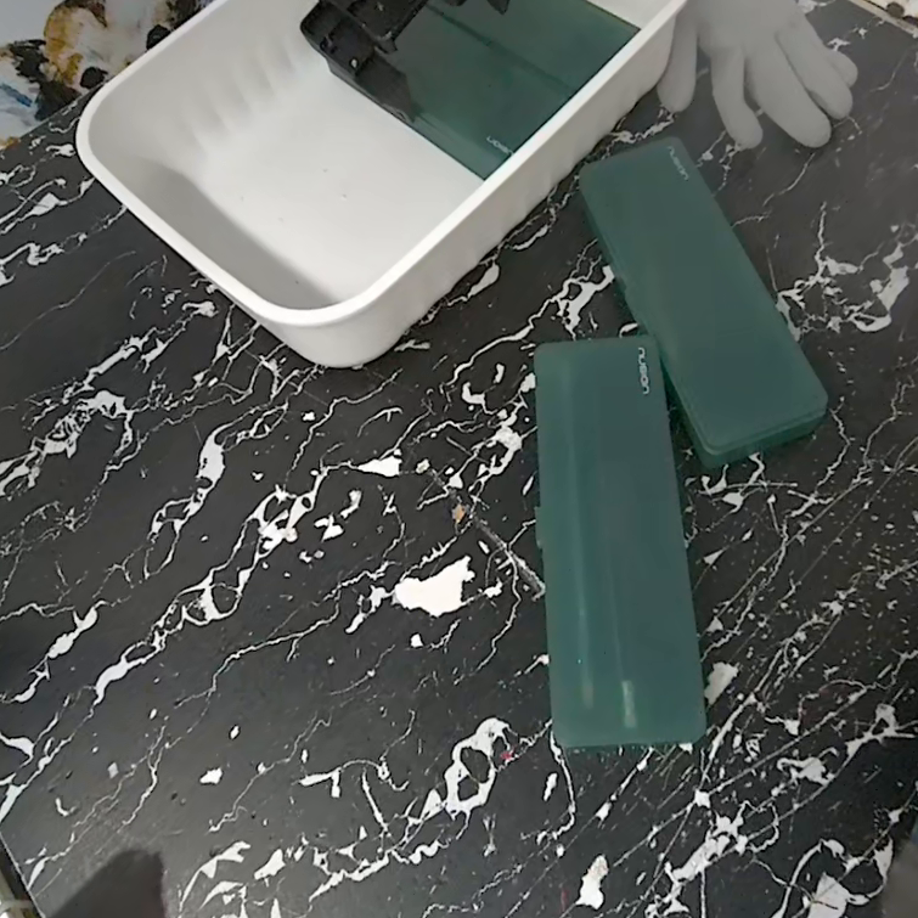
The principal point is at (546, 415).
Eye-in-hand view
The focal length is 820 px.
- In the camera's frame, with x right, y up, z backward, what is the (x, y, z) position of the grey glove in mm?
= (146, 256, -549)
